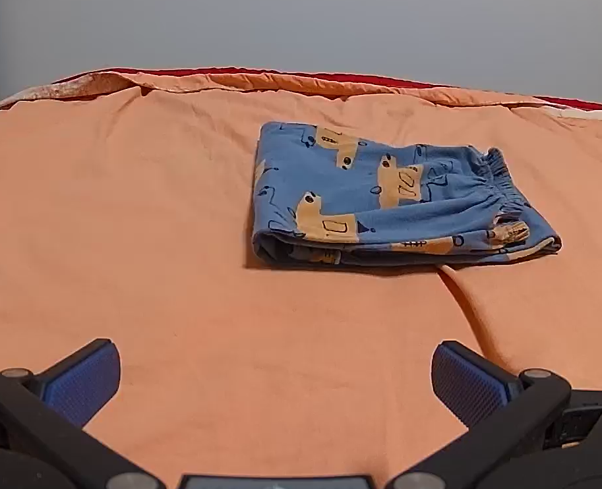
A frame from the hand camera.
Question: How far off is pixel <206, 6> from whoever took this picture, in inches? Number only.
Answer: 58.4

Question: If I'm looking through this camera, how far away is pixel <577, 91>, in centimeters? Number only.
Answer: 176.4

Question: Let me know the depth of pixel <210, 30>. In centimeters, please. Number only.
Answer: 152.6

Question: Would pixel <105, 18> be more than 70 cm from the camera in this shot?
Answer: Yes

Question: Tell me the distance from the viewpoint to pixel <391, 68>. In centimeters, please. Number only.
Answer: 165.7

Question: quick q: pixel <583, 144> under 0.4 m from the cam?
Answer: No

